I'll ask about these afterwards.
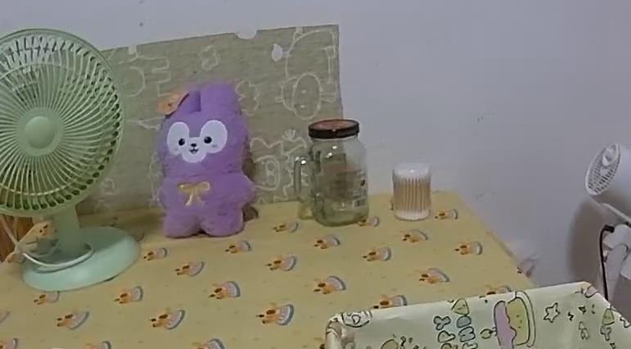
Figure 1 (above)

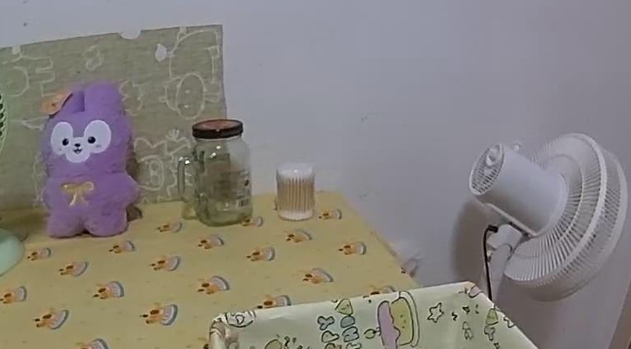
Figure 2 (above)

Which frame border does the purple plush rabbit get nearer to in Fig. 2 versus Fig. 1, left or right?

left

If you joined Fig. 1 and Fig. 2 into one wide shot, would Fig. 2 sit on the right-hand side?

yes

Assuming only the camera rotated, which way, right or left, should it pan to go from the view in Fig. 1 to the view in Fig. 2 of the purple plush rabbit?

right

